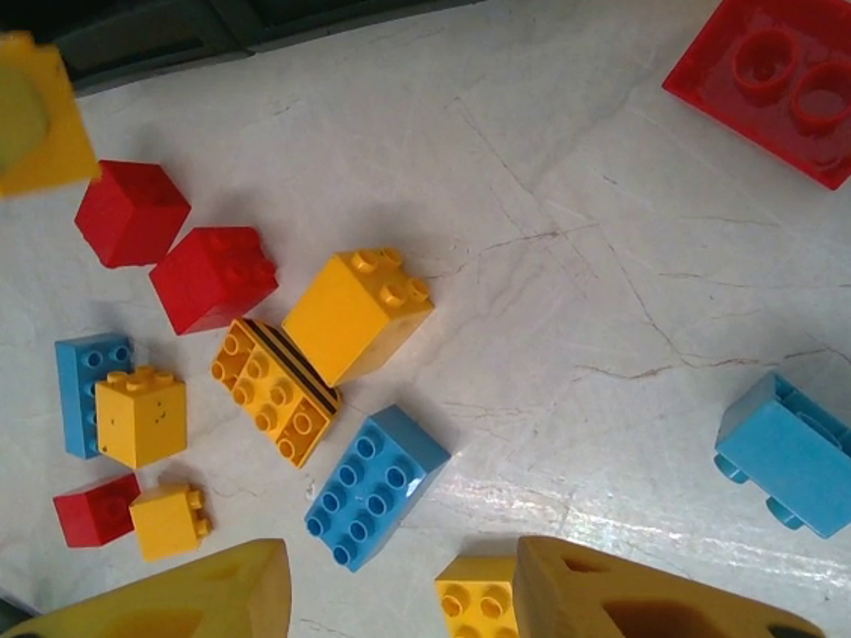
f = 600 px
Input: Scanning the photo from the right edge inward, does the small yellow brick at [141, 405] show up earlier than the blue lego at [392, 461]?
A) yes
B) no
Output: B
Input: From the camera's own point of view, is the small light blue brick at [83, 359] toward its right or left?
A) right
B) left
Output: B
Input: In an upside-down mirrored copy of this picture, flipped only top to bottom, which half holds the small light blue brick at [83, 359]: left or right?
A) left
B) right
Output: A
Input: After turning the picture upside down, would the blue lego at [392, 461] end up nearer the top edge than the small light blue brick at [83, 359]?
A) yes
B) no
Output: A
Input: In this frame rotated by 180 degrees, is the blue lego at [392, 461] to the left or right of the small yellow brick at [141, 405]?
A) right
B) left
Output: B
